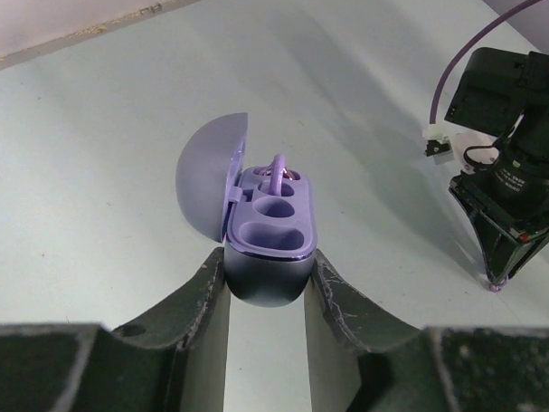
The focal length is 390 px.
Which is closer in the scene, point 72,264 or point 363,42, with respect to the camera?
point 72,264

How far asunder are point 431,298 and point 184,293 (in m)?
0.392

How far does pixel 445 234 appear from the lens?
466mm

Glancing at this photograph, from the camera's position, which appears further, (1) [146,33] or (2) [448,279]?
(1) [146,33]

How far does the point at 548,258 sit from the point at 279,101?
39.2 centimetres

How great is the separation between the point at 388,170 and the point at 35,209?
397mm

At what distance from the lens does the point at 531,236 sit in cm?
37.3

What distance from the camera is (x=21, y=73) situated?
0.444 metres

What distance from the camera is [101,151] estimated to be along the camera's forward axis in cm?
42.3

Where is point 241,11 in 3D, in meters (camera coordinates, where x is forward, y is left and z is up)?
(0.560, 0.047, 0.280)

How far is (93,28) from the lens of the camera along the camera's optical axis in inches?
19.53

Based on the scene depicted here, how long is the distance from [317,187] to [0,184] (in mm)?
331

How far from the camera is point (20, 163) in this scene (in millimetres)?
399

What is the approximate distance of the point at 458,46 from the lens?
62.4cm

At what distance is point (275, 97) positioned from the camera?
504mm

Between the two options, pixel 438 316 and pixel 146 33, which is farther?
pixel 146 33

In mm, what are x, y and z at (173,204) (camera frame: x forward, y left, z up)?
(414, 107, 2)

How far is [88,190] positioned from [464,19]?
0.652m

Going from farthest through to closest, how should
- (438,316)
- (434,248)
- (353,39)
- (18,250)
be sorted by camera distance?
(353,39) > (434,248) > (438,316) > (18,250)

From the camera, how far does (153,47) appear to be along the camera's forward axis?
0.499 meters

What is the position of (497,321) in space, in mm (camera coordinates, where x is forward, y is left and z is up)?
(431, -250, -130)

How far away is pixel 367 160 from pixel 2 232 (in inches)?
15.87

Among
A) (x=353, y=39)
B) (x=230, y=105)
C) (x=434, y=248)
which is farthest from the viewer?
(x=353, y=39)
